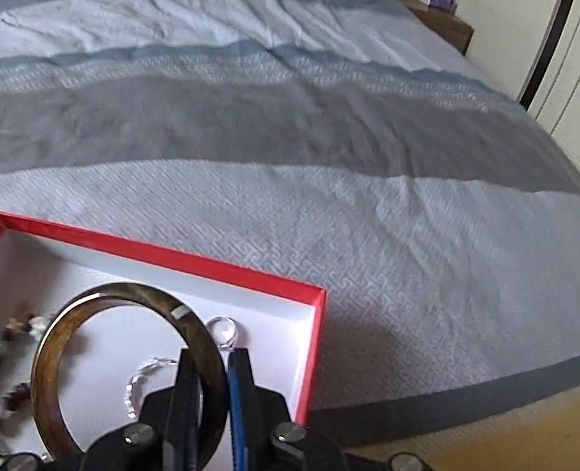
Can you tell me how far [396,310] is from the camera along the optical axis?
229mm

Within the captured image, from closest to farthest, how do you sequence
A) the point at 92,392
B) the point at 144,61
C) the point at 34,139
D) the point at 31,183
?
the point at 92,392 → the point at 31,183 → the point at 34,139 → the point at 144,61

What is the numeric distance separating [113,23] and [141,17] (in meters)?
0.05

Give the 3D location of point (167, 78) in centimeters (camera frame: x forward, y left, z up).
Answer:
(36.9, 12.4, 17.1)

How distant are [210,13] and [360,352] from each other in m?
0.57

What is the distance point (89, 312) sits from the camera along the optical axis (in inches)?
4.65

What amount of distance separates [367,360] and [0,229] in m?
0.24

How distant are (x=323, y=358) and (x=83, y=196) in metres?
0.20

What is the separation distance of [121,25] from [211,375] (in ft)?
1.87

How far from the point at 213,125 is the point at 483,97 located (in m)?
0.42

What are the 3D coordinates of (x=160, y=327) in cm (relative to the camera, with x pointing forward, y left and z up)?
(19.7, 7.1, -5.1)

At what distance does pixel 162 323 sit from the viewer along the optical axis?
0.20 meters

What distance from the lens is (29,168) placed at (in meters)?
0.25

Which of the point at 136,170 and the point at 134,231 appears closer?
the point at 134,231

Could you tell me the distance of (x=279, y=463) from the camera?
0.07m

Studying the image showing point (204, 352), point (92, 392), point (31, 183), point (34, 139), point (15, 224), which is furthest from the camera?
point (34, 139)

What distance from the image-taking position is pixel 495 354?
222mm

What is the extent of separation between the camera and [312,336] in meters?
0.18

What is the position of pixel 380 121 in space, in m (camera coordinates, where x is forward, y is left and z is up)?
(0.371, -0.096, 0.115)

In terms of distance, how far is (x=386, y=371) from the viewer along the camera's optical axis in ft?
0.67

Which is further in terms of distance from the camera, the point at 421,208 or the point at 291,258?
the point at 421,208

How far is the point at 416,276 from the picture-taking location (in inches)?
9.78

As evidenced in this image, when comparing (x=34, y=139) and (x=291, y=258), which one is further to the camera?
(x=34, y=139)
